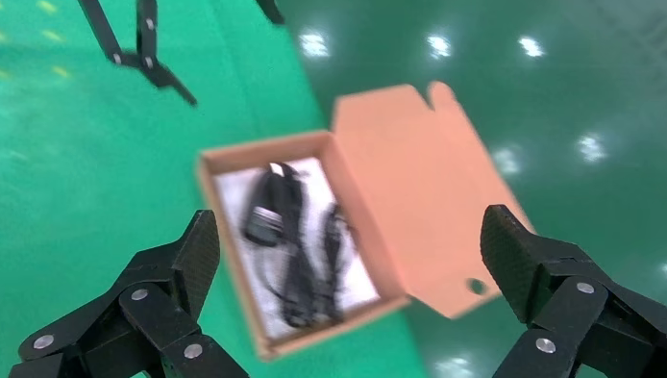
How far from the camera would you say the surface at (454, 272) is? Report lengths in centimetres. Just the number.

54.5

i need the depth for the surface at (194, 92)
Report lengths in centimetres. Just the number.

59.2

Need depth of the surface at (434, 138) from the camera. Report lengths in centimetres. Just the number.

64.8

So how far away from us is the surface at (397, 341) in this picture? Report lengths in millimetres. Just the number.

528

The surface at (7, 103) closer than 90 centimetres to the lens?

yes

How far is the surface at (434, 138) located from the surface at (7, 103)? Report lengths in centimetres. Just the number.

56.2

